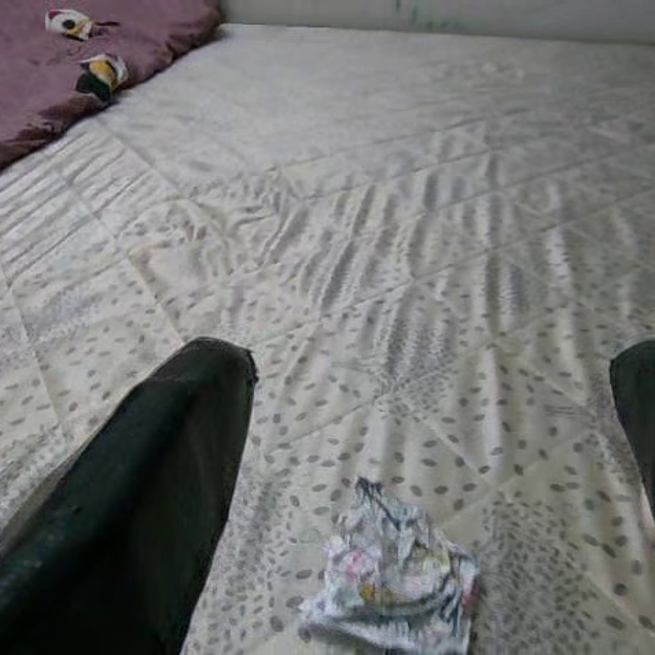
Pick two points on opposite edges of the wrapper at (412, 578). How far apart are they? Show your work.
True size ≈ 7.5 cm
Opposite edges: (327, 554), (473, 595)
Apparent size = √((473 − 327)² + (595 − 554)²) = 152 px
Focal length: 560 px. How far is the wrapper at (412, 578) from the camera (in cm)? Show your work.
Depth = focal length × true size ÷ apparent size = 560 × 7.5 ÷ 152 = 27.6 cm
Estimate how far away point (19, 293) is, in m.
0.477
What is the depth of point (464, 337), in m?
0.435
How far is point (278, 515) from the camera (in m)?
0.314
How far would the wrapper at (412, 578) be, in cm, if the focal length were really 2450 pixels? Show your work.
Depth = focal length × true size ÷ apparent size = 2450 × 7.5 ÷ 152 = 120.9 cm
